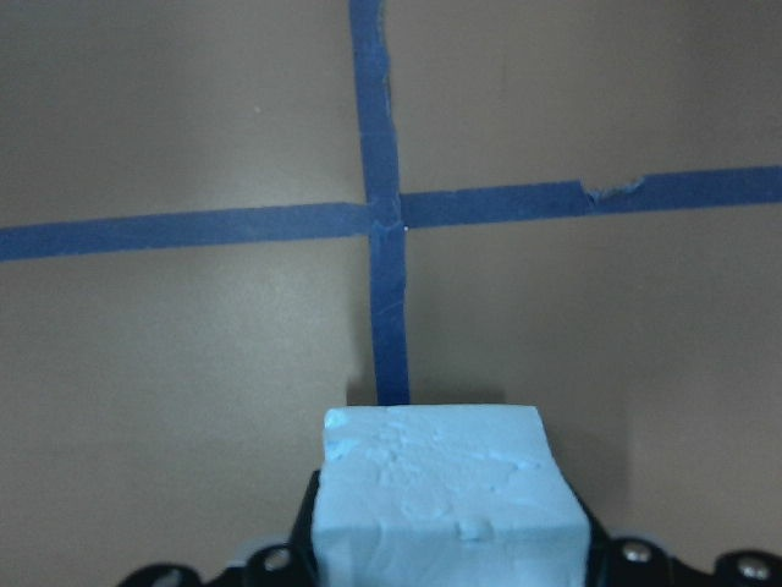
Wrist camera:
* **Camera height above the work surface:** 16.0 centimetres.
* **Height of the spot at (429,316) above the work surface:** 0.0 centimetres.
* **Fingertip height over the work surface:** 1.9 centimetres.
